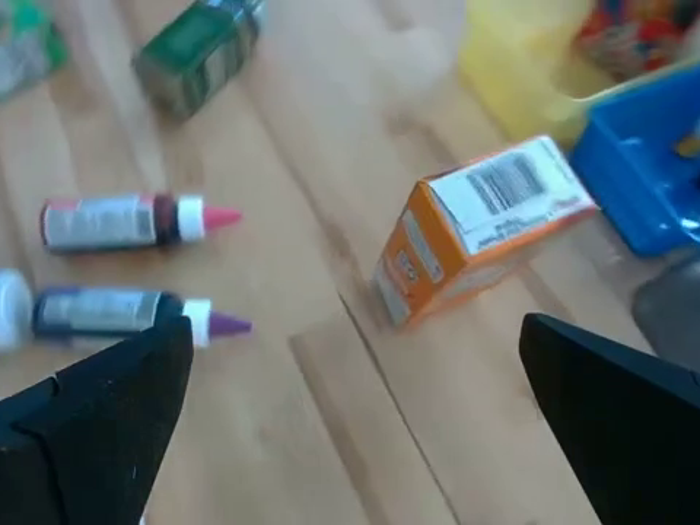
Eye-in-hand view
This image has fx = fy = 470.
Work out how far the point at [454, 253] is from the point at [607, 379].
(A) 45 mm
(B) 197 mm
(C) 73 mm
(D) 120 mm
D
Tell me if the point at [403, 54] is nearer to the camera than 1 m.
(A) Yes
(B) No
A
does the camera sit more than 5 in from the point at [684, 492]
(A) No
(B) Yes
A
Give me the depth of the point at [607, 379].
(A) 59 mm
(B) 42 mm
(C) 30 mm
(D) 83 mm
D
